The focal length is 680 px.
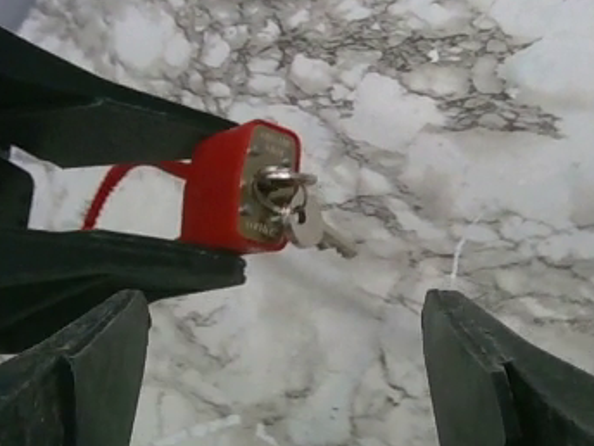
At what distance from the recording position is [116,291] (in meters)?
0.187

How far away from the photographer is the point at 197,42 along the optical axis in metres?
0.499

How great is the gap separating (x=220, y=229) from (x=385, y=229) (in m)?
0.190

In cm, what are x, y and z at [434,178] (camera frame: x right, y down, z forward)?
(7.1, -2.3, 34.7)

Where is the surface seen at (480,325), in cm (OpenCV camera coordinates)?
(3.1, 1.7, 11.5)

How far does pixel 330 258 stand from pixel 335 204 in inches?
1.23

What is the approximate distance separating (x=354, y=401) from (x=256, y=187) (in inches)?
7.37

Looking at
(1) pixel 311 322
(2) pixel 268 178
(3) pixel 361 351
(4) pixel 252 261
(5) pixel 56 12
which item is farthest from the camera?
(5) pixel 56 12

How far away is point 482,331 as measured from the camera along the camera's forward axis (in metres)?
0.113

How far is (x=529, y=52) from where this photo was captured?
0.341 meters

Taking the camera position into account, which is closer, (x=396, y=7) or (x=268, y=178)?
(x=268, y=178)

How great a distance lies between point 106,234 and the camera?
0.574ft

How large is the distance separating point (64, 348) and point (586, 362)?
0.763 feet

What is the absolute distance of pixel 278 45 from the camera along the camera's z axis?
17.65 inches

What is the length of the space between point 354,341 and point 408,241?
5.7cm

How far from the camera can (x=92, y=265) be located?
17.1 cm

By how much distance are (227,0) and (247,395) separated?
287 millimetres

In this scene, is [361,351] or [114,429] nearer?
[114,429]

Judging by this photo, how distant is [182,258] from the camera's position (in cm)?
18.0

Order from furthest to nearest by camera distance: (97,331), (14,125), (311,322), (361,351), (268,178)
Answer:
(311,322), (361,351), (14,125), (268,178), (97,331)

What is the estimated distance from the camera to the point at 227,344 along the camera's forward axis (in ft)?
1.268

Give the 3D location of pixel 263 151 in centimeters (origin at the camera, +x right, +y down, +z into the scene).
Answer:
(-0.9, -1.9, 17.6)

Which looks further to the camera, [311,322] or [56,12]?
[56,12]
